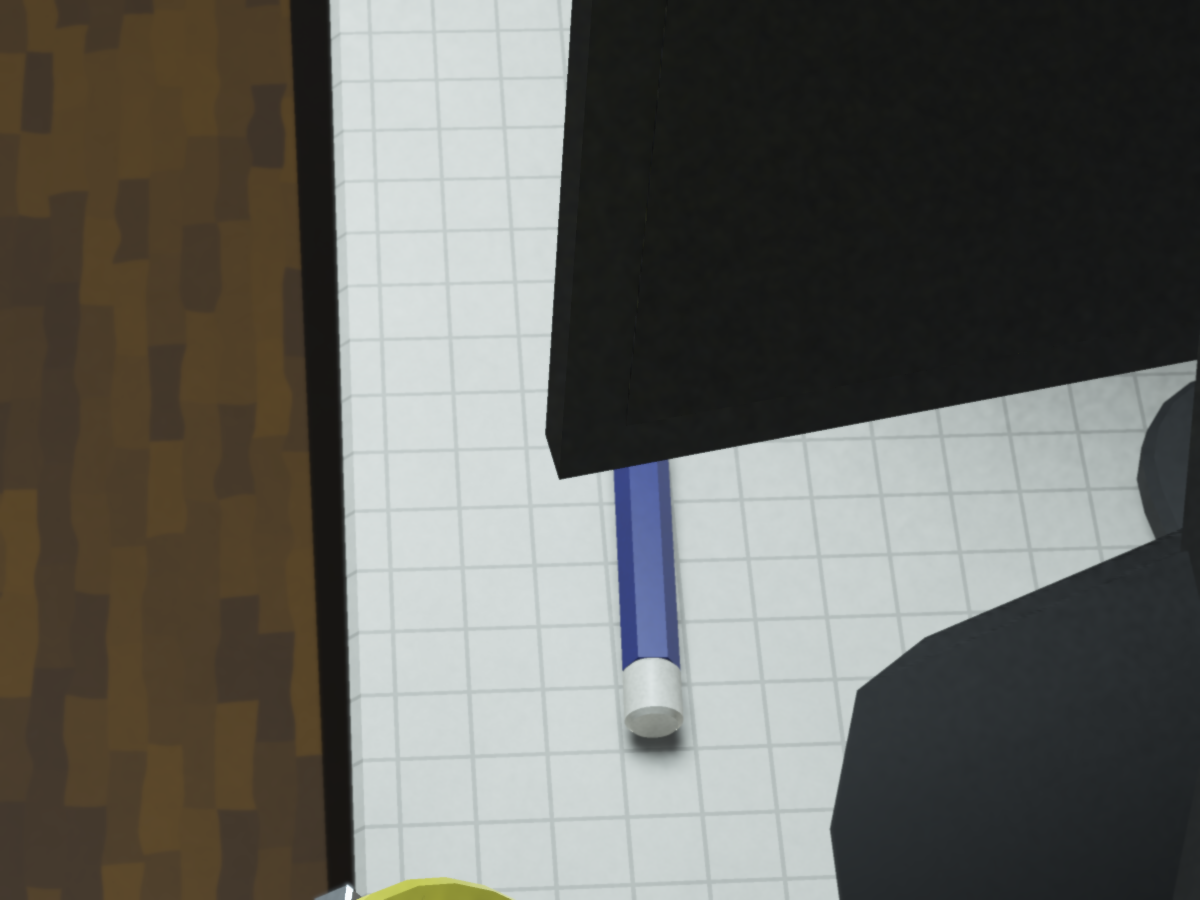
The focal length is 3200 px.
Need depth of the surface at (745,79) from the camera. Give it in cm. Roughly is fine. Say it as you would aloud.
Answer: thirty-nine centimetres
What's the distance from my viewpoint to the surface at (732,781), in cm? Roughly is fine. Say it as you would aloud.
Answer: fifty-nine centimetres
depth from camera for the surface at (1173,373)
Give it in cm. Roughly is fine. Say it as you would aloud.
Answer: sixty-five centimetres
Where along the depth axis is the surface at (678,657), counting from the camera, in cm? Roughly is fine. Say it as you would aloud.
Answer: sixty centimetres
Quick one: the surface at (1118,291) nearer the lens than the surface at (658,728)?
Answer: yes
